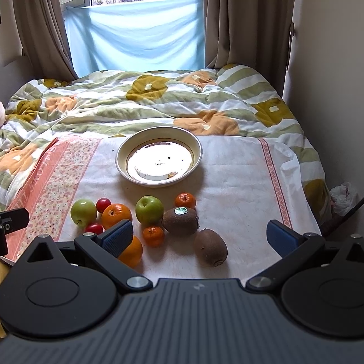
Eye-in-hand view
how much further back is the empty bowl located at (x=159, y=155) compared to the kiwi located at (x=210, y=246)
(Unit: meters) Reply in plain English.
Estimated 0.185 m.
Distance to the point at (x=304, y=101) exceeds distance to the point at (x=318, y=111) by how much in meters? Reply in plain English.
About 0.147 m.
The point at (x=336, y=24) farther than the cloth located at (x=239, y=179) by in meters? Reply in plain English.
That's about 0.122 m.
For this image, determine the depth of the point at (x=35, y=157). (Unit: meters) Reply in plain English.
Somewhere near 0.832 m.
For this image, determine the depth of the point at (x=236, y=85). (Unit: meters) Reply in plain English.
The point at (x=236, y=85) sits about 1.104 m away.
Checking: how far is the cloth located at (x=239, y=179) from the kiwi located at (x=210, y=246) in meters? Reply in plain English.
Estimated: 0.189 m.
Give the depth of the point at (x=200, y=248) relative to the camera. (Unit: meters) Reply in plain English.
0.317 m, roughly.
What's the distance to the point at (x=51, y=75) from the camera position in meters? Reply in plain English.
That's 1.351 m.
